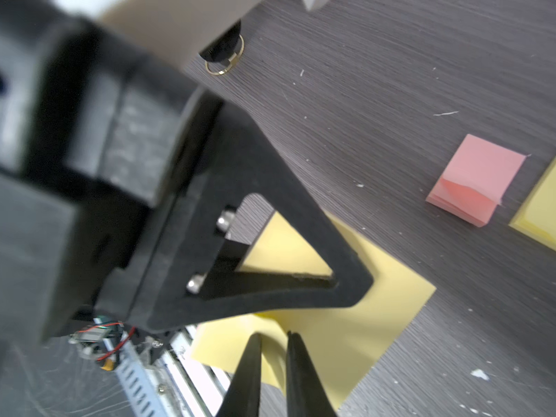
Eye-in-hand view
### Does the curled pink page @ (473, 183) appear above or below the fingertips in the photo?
The curled pink page @ (473, 183) appears above the fingertips in the photo.

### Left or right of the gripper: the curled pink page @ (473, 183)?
I'm going with right.

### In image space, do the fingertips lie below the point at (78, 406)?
No.

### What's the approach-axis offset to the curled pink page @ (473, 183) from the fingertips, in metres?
0.152 metres or so.

